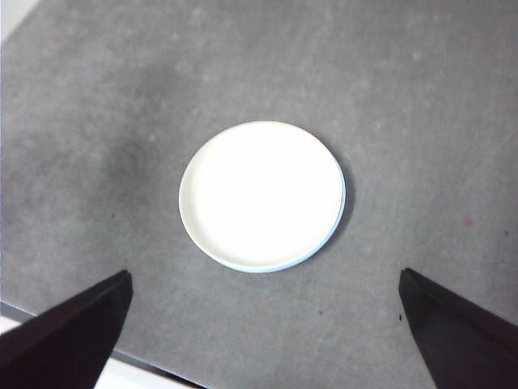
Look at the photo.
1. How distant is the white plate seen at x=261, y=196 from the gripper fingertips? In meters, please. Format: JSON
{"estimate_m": 0.355}
